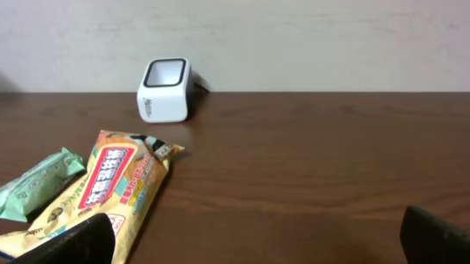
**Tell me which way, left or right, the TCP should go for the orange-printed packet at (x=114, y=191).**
left

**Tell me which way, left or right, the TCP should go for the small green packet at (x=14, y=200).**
left

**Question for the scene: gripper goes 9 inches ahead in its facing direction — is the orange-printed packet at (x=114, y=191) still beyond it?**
nope

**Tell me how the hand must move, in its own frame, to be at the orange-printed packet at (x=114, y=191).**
left: 14.9 centimetres, then down: 11.0 centimetres, then forward: 17.6 centimetres

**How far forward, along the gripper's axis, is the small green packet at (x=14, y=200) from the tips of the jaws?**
18.1 centimetres

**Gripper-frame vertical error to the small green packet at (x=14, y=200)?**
down: 12.7 centimetres

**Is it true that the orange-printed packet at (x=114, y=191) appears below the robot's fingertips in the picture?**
nope

